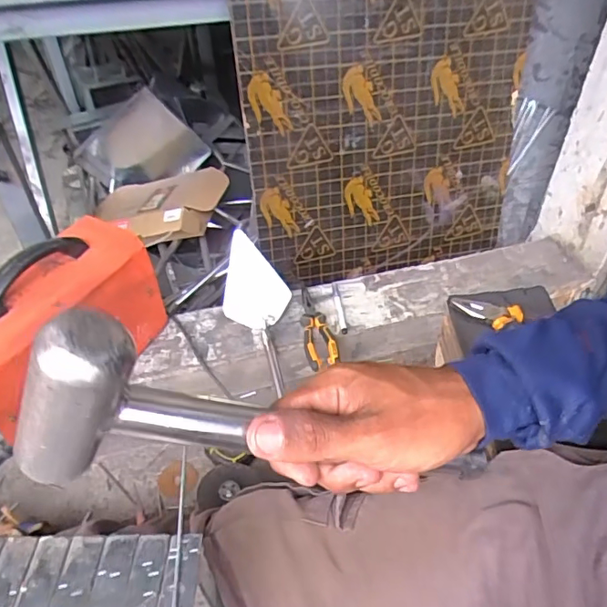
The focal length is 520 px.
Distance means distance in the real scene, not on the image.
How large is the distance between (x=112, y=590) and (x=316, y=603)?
154 millimetres

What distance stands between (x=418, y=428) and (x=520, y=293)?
50.5 centimetres

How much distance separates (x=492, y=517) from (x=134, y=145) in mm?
1472

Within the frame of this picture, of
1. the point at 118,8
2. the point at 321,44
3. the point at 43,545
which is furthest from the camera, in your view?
the point at 321,44

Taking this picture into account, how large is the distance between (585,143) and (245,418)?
40.06 inches

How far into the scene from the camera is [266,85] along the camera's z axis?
2.977ft

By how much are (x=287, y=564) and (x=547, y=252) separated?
921 mm

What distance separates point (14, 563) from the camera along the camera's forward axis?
0.380 metres

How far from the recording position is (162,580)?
0.369m

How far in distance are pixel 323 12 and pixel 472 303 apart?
0.548 m

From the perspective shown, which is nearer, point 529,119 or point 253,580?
point 253,580

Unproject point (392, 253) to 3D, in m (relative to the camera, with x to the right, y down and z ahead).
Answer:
(0.198, -0.109, 1.150)

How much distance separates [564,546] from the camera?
1.110 ft

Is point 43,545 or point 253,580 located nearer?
point 43,545

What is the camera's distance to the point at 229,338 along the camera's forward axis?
93.5 centimetres

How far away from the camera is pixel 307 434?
248 millimetres

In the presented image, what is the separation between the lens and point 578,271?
1.044 m

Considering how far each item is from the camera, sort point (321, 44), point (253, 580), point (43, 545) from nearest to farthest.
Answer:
1. point (43, 545)
2. point (253, 580)
3. point (321, 44)

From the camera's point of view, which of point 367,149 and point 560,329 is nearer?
point 560,329

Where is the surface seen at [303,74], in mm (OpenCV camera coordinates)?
(1, -392, 915)

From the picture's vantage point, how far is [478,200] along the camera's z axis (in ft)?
3.708

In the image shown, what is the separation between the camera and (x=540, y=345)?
0.280 meters

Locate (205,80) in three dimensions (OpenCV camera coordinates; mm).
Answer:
(-345, -784, 1887)
